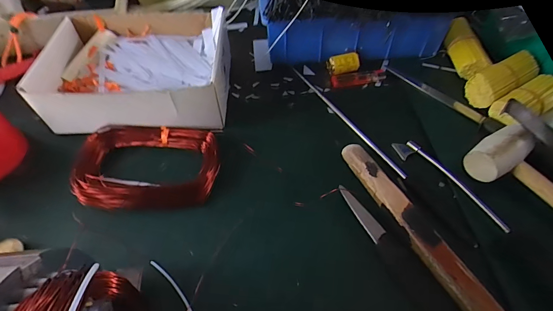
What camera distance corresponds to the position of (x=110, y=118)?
1.425ft

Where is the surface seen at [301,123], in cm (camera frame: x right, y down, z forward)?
(3.6, -4.6, 46.5)

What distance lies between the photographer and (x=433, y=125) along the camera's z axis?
44.4 cm

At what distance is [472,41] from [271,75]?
1.048 ft

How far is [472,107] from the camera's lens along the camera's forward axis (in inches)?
18.49

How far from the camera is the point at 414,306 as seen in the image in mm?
304

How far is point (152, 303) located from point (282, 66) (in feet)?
1.281

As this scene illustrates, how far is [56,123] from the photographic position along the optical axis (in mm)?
423

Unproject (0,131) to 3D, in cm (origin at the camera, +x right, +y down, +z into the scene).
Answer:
(-32.9, -2.9, 38.3)

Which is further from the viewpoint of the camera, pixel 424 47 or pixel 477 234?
pixel 424 47

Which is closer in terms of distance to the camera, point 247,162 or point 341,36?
point 247,162

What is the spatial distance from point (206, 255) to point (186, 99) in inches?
7.40

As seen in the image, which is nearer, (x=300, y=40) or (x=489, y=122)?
(x=489, y=122)

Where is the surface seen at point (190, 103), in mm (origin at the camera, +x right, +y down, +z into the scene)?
(-108, -65, 405)

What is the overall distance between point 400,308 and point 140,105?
383 millimetres

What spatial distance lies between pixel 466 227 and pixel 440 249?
5.5cm

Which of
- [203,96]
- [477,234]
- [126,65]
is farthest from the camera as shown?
[126,65]

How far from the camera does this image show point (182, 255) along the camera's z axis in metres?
0.345

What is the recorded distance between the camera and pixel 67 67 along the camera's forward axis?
472mm

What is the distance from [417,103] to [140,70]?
0.408 m

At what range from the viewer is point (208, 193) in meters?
0.387

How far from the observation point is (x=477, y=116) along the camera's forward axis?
0.454 m

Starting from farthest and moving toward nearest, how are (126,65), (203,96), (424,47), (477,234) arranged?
1. (424,47)
2. (126,65)
3. (203,96)
4. (477,234)
